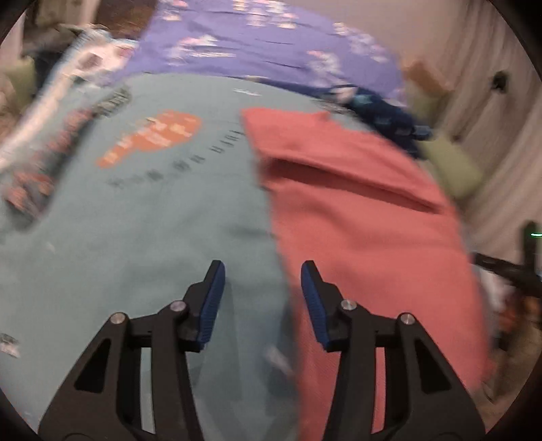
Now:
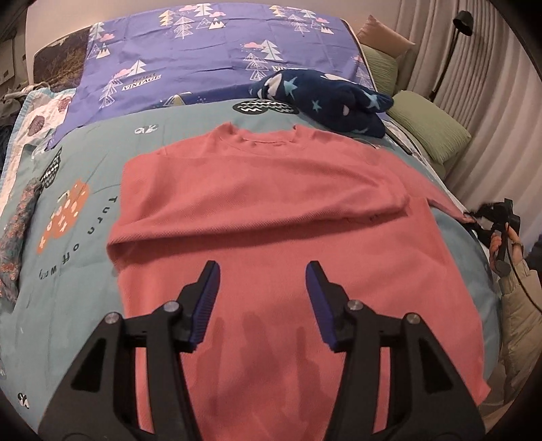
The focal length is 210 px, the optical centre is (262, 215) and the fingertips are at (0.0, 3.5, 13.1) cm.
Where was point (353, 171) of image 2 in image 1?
[410, 174]
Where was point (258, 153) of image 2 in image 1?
[352, 142]
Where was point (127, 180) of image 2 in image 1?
[255, 122]
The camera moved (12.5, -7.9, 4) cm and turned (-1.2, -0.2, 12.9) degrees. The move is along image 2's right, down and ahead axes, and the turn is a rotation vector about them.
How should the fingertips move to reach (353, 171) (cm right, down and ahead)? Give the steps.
In image 1: (410, 174)
Lens distortion: too large to triangulate
Depth by eye ≈ 26.6 cm
Right of the camera ≈ 12.6 cm
Down from the camera ≈ -6.1 cm
From the fingertips = (right, down, depth) - fingertips = (12.6, -6.1, 26.6) - (0.0, 3.5, 13.1) = (12.6, -9.6, 13.5) cm
Between the fingers? no
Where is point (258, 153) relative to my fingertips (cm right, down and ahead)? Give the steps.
In image 1: (352, 142)
Lens distortion: too large to triangulate
Depth by eye ≈ 26.8 cm
Right of the camera ≈ -0.6 cm
Down from the camera ≈ -8.1 cm
From the fingertips = (right, down, depth) - fingertips = (-0.6, -8.1, 26.8) - (0.0, 3.5, 13.1) = (-0.6, -11.6, 13.7) cm
Between the fingers? no
